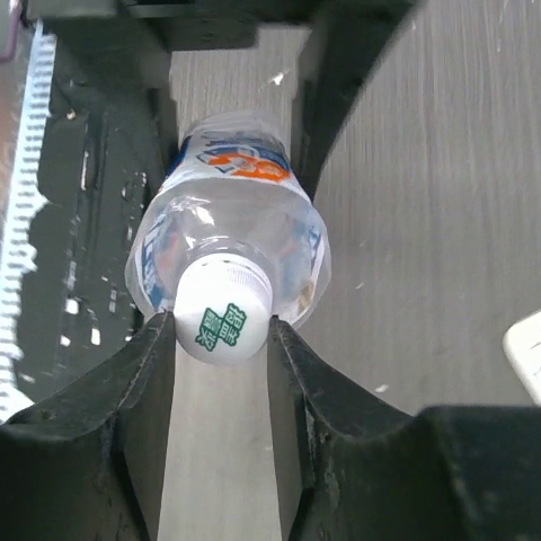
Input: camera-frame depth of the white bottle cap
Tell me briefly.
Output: Somewhere near 5.6 inches.
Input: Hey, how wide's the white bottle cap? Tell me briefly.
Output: Looks like 1.1 inches.
